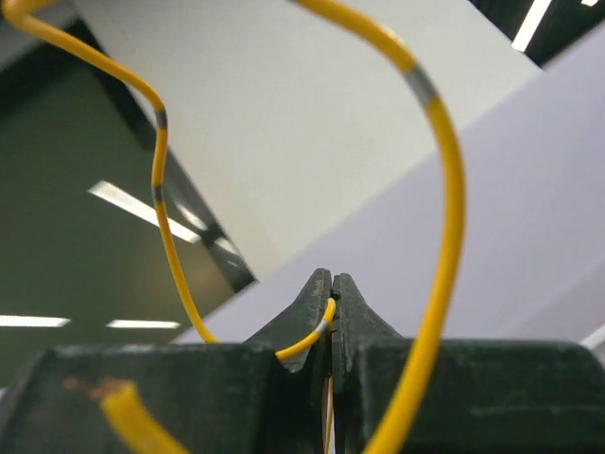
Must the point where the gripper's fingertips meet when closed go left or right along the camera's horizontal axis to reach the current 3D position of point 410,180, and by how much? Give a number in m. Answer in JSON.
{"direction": "right", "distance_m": 0.207}

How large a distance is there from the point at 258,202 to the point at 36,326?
0.691 metres

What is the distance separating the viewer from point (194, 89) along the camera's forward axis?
1.129 metres

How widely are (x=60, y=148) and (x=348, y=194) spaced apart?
86.0 centimetres

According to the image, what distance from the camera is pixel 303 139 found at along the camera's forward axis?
3.392ft

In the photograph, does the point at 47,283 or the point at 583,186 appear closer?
the point at 583,186

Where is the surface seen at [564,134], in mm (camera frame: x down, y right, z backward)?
(-183, 519, -764)

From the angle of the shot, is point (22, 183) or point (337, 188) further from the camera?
point (22, 183)

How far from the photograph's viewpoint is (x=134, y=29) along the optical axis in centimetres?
120.8

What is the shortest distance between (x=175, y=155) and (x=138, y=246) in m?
0.265

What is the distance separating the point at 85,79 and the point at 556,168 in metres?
1.285

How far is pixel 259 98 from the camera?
1.086m

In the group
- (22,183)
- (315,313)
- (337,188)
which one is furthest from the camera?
(22,183)

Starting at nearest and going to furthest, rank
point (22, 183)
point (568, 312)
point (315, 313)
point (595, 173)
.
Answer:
point (315, 313)
point (568, 312)
point (595, 173)
point (22, 183)

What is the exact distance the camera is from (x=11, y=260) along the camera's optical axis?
1.187 metres

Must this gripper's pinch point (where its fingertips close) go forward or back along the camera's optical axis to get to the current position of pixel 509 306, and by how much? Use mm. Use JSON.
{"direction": "forward", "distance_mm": 565}

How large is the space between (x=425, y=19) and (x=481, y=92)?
10.47 inches

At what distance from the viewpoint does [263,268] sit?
0.977 meters

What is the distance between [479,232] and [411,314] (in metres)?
0.205

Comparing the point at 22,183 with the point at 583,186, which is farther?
the point at 22,183

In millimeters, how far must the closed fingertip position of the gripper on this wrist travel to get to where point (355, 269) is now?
647

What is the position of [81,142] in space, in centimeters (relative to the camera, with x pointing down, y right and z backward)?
(-24.3, -63.1, -122.4)

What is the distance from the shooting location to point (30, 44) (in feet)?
4.302

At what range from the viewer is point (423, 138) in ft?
3.182

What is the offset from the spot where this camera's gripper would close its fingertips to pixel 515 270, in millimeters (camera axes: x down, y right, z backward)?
(61, 387, -578)

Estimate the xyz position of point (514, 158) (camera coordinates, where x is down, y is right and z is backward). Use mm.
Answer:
(-136, 420, -773)

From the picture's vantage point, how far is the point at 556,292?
0.701m
